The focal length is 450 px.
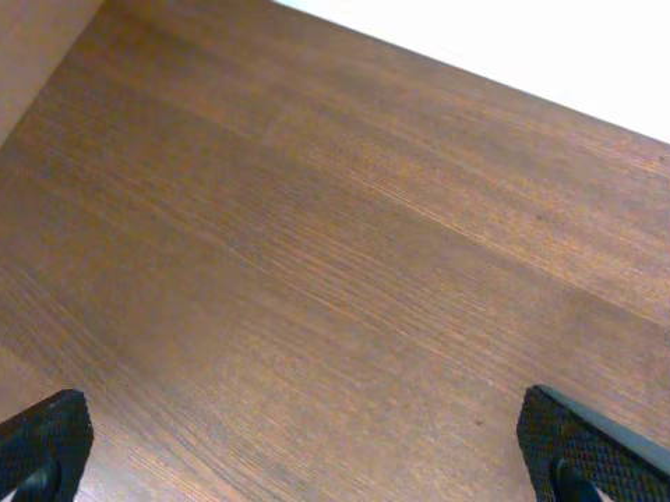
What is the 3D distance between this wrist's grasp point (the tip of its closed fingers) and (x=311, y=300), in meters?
0.291

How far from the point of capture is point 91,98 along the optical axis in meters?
0.459

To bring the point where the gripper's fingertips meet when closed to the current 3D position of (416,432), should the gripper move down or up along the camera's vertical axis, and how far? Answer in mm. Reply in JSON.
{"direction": "down", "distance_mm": 106}

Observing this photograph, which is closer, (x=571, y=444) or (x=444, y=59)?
(x=571, y=444)

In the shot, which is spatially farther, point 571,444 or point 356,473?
point 356,473

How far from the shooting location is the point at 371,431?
35.4 centimetres

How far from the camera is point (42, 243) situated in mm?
419

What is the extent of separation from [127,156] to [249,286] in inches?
7.31

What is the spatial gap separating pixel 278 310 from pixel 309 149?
15.2 centimetres

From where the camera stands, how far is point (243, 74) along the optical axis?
0.451 metres

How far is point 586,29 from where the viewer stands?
1.191 feet

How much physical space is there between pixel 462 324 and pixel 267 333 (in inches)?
6.31

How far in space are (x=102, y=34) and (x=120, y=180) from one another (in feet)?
0.600

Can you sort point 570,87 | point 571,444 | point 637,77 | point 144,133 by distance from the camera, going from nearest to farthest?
point 571,444, point 637,77, point 570,87, point 144,133

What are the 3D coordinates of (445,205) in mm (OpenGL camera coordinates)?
(95, 39, -398)

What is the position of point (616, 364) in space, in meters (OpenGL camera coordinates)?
(0.213, -0.087, -0.354)

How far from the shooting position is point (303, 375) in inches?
14.53

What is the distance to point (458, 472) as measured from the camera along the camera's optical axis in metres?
0.342

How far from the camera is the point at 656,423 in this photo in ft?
1.122

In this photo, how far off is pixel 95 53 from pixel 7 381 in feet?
1.132

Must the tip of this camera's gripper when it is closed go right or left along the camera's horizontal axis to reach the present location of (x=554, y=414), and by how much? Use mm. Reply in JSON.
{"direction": "right", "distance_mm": 47}

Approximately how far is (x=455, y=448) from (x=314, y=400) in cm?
11.3

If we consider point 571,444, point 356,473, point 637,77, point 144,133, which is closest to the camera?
point 571,444

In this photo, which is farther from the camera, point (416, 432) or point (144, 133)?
point (144, 133)

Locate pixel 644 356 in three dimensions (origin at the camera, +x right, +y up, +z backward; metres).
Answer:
(0.234, -0.080, -0.355)

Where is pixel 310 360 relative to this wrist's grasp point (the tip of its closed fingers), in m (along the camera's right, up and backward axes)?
(-0.014, -0.056, -0.277)

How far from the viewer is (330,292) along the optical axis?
0.386m
